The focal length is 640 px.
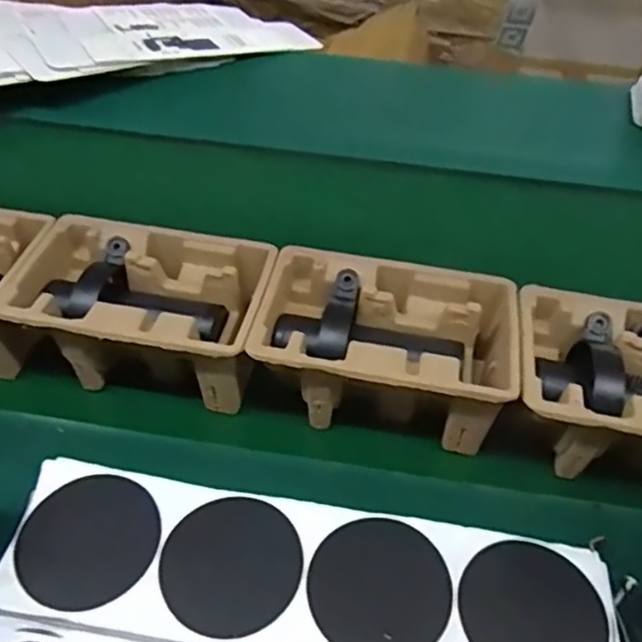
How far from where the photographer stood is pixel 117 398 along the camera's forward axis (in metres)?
0.63

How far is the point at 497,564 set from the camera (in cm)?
43.9

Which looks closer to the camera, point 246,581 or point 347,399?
point 246,581

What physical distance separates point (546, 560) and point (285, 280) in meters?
0.33

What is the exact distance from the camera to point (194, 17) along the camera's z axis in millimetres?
1204

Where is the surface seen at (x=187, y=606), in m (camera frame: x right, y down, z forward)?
(-0.087, 0.185, 0.413)

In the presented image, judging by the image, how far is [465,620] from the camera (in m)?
0.41

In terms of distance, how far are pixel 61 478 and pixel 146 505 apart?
0.240 feet

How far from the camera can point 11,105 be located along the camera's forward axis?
1005mm

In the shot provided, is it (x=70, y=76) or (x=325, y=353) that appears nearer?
(x=325, y=353)

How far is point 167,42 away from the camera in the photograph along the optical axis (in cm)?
110.0

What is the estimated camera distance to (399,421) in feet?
2.02

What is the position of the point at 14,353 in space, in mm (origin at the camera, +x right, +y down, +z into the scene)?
(-300, 32, 623)

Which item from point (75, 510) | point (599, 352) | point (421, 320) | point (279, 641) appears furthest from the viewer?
point (421, 320)

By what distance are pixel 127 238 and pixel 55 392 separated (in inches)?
6.63

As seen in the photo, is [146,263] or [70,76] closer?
[146,263]

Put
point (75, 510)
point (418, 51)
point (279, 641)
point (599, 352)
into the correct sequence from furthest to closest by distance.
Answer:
1. point (418, 51)
2. point (599, 352)
3. point (75, 510)
4. point (279, 641)

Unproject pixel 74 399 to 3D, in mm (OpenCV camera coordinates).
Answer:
(-243, 77, 626)

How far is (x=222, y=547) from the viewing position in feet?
1.45

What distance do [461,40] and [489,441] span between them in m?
1.72

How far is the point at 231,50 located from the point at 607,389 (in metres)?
0.87

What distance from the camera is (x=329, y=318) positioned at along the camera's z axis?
0.57 metres
